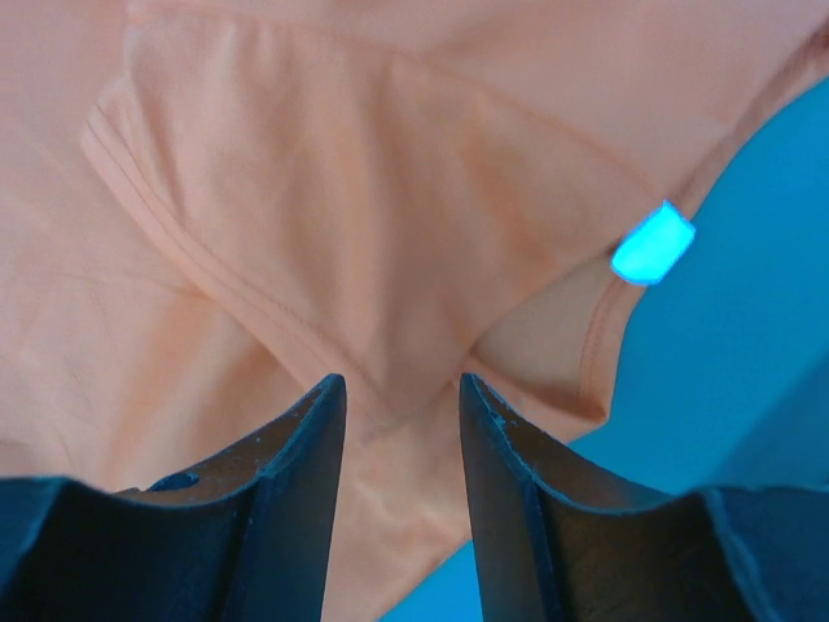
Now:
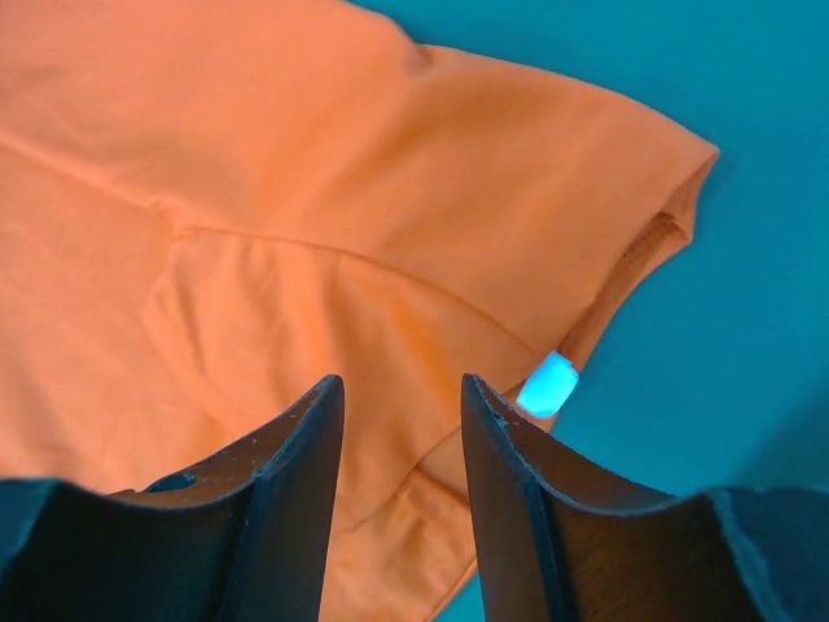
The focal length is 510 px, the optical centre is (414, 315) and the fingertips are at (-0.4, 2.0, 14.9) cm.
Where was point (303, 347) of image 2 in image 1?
[334, 188]
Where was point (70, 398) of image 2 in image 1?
out of view
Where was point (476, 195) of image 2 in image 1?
out of view
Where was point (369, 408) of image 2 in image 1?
[420, 271]
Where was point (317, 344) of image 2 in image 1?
[355, 183]
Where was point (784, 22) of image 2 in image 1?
out of view
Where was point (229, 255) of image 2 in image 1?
[224, 49]
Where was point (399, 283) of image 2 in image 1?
[474, 100]
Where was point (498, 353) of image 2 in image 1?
[595, 199]
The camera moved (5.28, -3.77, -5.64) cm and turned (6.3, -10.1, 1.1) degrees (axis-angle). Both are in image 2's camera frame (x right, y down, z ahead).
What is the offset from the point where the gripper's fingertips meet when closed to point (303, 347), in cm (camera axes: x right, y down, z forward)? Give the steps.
Match in image 1: (334, 188)
Lens distortion: small
With the camera's turn undone = (334, 188) rotated by (-6.3, 10.1, -1.1) degrees = (424, 248)
Disparity in x = 424 - 303 = 121 px
Pixels from centre = 424 - 414 = 10 px
Depth = (focal length × move right - pixels from centre × move ahead) / disparity = (510 × 5.28 - 10 × (-5.64)) / 121 = (2692.8 - (-56.4)) / 121 = 2749.2 / 121 = 22.7 cm
Right of the camera = (x - centre x) × depth / focal length = (303 - 414) × 22.7 / 510 = -4.9 cm
Down from the camera = (y - centre y) × depth / focal length = (347 - 315) × 22.7 / 510 = 1.4 cm
Offset = (right, down, depth) - fingertips = (-4.9, 1.4, 22.7) - (-0.4, 2.0, 14.9) = (-4.5, -0.6, 7.8) cm
Between the fingers? no
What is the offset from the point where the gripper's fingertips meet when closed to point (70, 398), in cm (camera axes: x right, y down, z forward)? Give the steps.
Match in image 1: out of view, so can't triangulate
Estimated depth ≈ 27.2 cm
Right of the camera ≈ -18.6 cm
Down from the camera ≈ 4.5 cm
Offset = (right, down, depth) - fingertips = (-18.6, 4.5, 27.2) - (-0.4, 2.0, 14.9) = (-18.2, 2.5, 12.3) cm
Between the fingers? no
